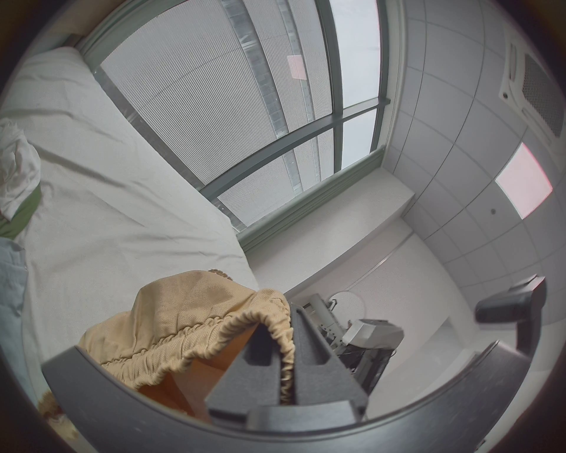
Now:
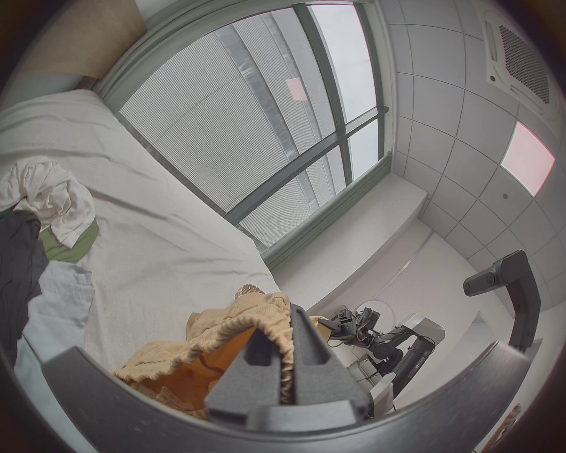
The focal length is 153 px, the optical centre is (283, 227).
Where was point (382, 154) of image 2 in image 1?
[375, 146]
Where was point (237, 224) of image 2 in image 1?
[214, 198]
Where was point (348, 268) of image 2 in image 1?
[325, 257]
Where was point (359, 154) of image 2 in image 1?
[350, 142]
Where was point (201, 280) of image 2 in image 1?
[156, 262]
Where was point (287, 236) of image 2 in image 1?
[266, 218]
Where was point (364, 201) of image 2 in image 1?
[350, 192]
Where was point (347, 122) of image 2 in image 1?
[345, 107]
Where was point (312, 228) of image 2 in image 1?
[293, 212]
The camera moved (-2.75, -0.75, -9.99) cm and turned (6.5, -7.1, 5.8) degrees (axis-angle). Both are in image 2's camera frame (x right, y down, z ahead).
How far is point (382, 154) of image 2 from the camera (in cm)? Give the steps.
In image 1: (375, 146)
Lens distortion: too large to triangulate
Depth by eye ≈ 223.3 cm
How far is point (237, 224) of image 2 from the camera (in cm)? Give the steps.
In image 1: (214, 198)
Lens distortion: small
Corrected for the turn = (214, 198) rotated by (-6.5, 7.1, -5.8) degrees = (235, 222)
Disparity in x = 235 - 237 = -2 px, too small to triangulate
Depth by eye ≈ 156.1 cm
